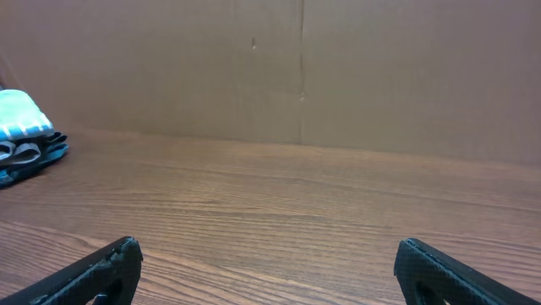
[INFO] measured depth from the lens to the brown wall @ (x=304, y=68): 0.563 metres
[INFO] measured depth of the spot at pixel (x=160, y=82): 0.658 metres
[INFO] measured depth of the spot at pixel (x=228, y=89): 0.623 metres
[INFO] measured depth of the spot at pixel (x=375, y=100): 0.555 metres
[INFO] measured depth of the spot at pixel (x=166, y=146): 0.660 metres
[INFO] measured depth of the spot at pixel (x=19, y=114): 0.541 metres
